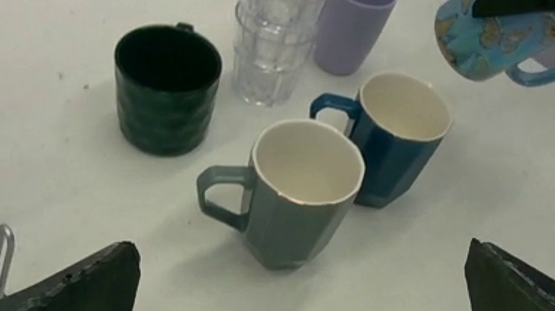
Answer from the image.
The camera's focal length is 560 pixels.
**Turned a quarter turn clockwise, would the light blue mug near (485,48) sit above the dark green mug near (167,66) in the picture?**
no

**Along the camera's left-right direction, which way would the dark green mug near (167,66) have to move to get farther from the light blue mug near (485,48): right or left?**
left

